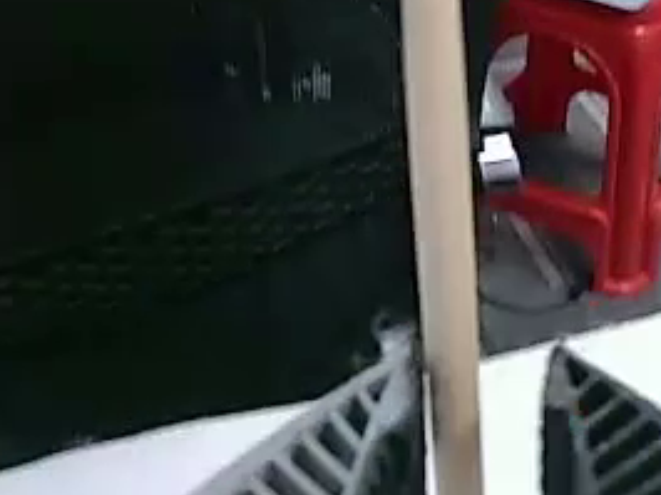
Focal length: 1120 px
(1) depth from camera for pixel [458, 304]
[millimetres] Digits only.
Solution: 129
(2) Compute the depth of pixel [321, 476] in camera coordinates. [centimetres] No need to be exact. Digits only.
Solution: 11
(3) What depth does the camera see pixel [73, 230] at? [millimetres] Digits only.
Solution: 681
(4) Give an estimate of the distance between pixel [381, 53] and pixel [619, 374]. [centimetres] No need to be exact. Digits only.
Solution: 26
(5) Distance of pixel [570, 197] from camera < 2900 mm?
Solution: yes
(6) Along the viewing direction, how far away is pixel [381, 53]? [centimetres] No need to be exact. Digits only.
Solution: 63
